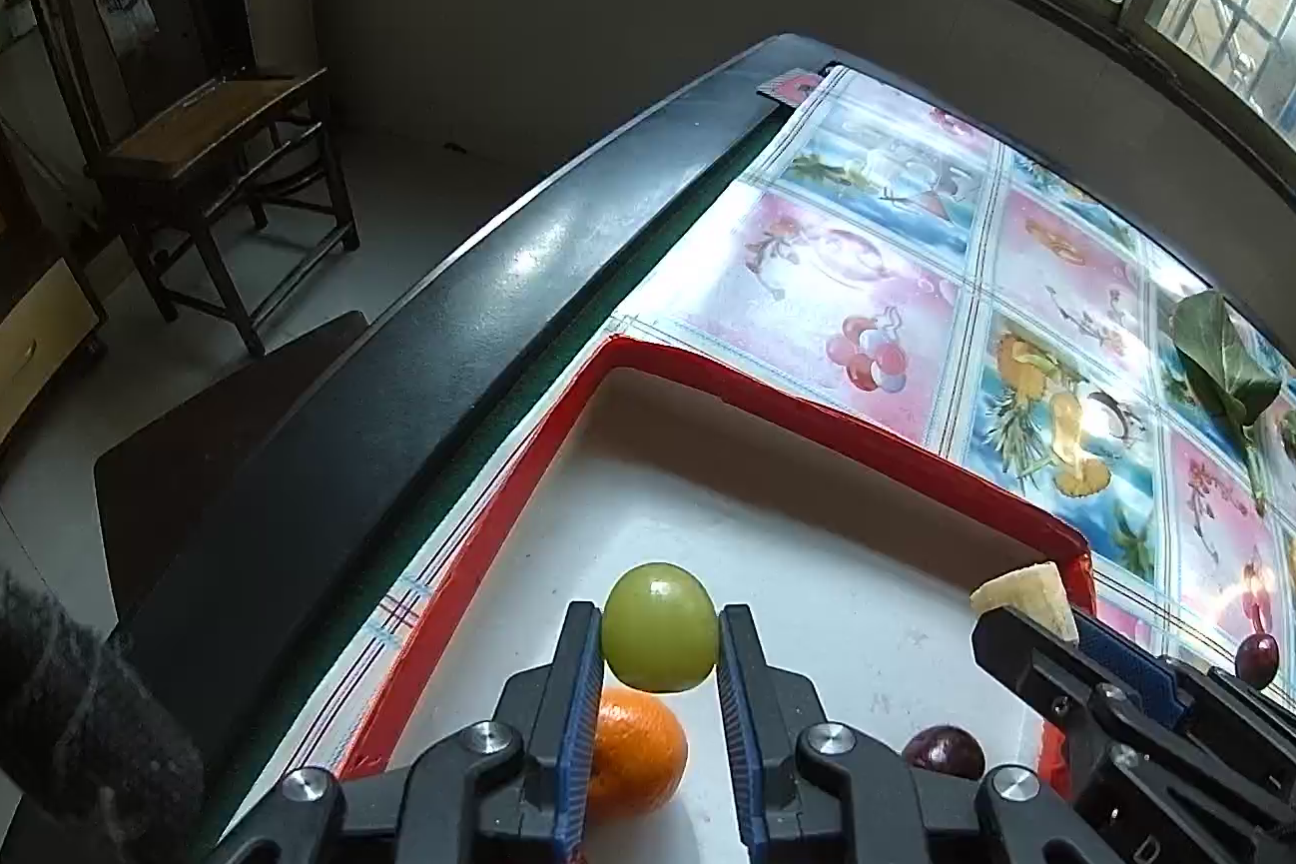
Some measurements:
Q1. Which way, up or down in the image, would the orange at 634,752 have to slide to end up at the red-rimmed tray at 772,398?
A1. Up

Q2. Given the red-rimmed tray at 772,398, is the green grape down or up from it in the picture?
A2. Down

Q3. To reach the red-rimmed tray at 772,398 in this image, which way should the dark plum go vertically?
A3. Up

